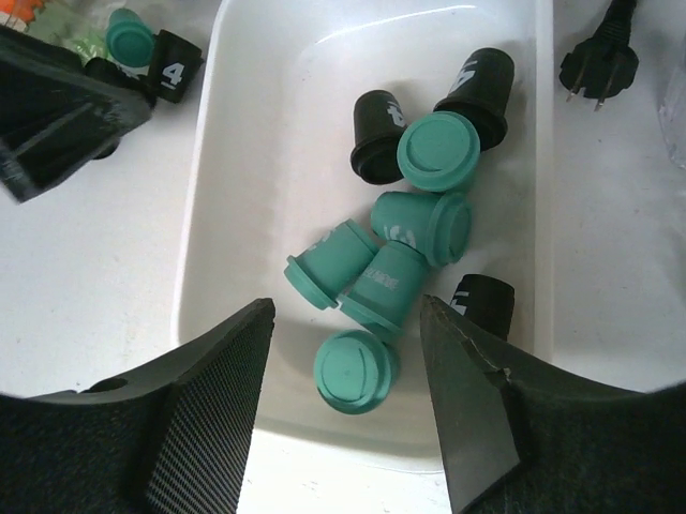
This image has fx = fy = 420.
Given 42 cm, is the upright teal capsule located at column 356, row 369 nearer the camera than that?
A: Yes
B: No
A
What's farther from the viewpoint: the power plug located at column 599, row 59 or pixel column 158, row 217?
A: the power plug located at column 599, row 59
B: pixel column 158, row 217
B
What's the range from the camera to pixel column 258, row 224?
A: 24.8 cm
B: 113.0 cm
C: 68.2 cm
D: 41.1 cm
A
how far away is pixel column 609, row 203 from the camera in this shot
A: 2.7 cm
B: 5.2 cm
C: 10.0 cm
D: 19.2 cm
D
